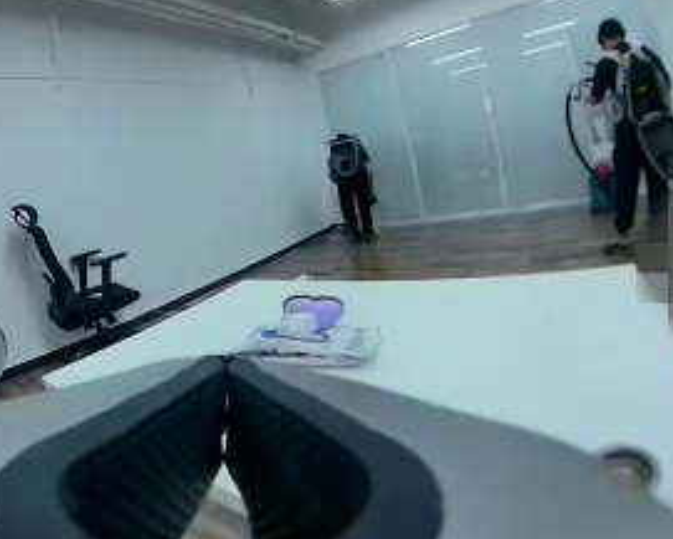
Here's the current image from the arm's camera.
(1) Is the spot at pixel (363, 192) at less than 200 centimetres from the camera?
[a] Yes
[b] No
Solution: b
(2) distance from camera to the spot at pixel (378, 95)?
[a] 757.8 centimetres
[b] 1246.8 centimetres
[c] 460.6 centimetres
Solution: c
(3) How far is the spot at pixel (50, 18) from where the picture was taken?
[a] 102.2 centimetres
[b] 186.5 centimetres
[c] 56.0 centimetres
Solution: b
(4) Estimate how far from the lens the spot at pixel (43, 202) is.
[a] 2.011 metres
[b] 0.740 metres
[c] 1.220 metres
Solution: a
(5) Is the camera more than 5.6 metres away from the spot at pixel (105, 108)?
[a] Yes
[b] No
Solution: b
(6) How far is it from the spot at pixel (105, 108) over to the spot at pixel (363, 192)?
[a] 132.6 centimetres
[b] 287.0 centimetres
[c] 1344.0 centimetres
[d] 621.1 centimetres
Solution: b
